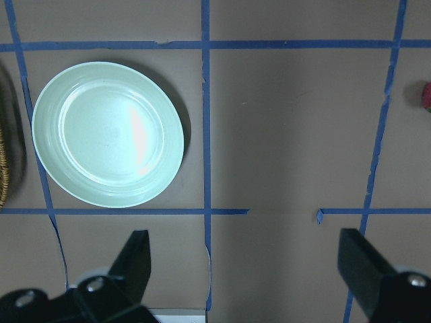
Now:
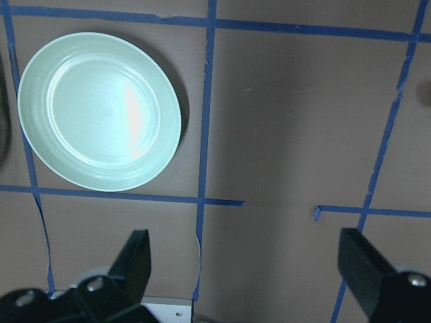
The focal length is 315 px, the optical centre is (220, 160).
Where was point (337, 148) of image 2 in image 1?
[333, 152]
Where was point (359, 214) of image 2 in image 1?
[360, 215]
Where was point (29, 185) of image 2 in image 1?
[45, 207]
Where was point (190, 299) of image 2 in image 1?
[203, 308]
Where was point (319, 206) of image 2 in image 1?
[321, 210]
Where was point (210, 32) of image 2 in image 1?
[205, 53]
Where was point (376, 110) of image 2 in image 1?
[366, 113]
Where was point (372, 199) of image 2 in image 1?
[372, 199]
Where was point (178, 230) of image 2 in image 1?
[188, 241]
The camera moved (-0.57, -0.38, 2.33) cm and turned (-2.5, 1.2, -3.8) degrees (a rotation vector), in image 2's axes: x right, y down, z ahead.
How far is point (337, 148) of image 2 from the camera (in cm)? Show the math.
Same point in image 1: (333, 152)
Lens distortion: small
With the camera's turn undone = (333, 152) rotated by (2.5, -1.2, 3.8) degrees = (327, 146)
Shift in x = 327 - 337 = -10 px
Pixels from centre = 327 - 220 = 107 px
Depth = (focal length * move right - pixels from centre * move ahead) / shift = (315 * (-0.57) - 107 * 2.33) / (-10) = (-179.55 - 249.31) / (-10) = -428.86 / (-10) = 42.9 cm
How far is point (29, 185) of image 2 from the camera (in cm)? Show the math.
Same point in image 1: (45, 207)
Lens distortion: small
With the camera's turn undone = (45, 207) rotated by (2.5, -1.2, 3.8) degrees = (35, 182)
Shift in x = 35 - 29 = 6 px, too small to triangulate
Depth ~ 44.8 cm
